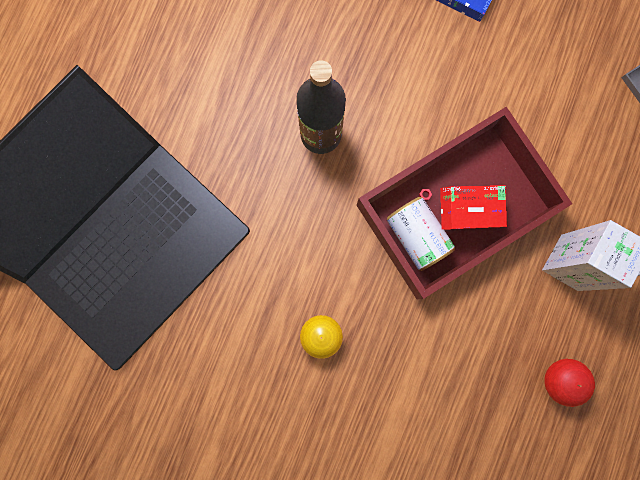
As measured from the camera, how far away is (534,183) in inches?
43.16

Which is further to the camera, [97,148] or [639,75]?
[639,75]

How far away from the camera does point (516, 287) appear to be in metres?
1.093

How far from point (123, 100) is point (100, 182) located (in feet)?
0.554

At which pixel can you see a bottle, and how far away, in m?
(321,109), 0.906 m

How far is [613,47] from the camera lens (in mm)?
1140

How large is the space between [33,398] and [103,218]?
1.106 feet

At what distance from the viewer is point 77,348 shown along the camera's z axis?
1083 mm

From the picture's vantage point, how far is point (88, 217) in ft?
3.592

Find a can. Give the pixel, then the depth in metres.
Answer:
(420, 233), 1.027 metres

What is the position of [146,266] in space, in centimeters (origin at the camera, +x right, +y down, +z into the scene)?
(-30.7, 4.7, 108.6)

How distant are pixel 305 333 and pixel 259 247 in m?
0.182

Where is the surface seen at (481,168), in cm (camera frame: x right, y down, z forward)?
(29.3, -13.0, 111.3)

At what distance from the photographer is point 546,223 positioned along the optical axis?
1.105m

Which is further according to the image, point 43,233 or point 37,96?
point 37,96

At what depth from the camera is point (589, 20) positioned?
3.760 ft

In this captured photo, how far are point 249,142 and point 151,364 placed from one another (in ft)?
1.423

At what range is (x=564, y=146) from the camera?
1120 mm
